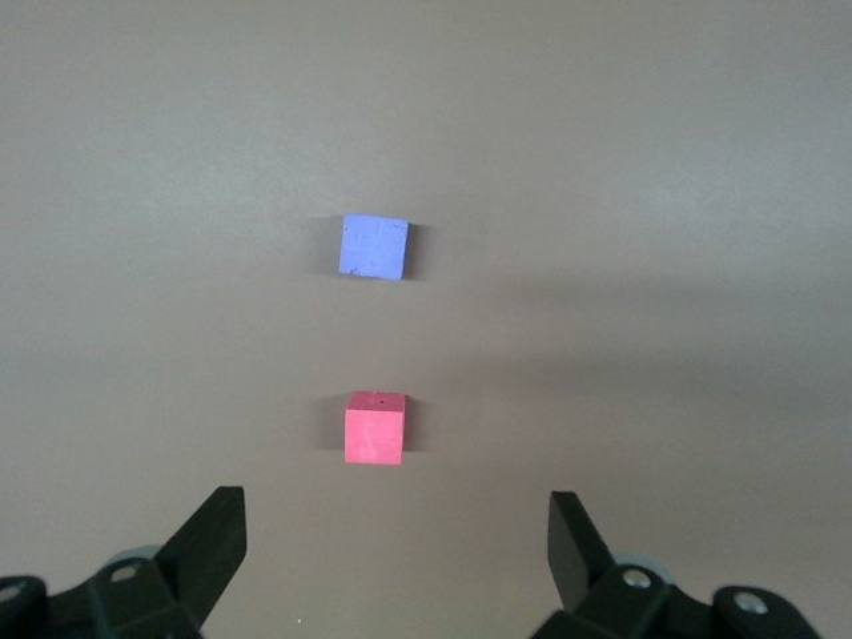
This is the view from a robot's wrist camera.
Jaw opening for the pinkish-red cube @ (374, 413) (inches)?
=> 2.3
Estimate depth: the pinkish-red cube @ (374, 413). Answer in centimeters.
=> 53.6
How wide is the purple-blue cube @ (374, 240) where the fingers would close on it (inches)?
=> 2.4
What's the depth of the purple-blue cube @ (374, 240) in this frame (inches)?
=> 19.8
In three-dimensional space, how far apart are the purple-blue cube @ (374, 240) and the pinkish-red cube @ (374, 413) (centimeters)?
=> 17.7
